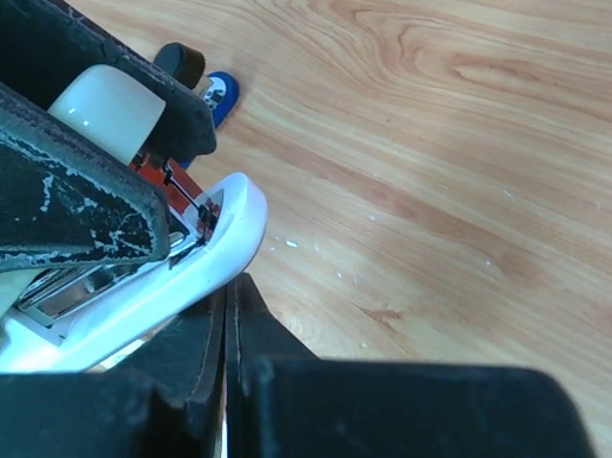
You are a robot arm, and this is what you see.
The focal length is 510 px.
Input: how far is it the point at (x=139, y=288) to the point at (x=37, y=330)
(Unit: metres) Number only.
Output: 0.030
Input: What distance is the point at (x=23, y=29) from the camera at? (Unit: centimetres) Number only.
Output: 9.2
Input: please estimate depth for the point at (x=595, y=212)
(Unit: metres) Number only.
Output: 0.285
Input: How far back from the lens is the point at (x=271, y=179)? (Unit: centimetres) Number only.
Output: 35.3
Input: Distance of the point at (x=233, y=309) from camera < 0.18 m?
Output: yes
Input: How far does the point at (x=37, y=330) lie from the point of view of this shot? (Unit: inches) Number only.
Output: 4.4
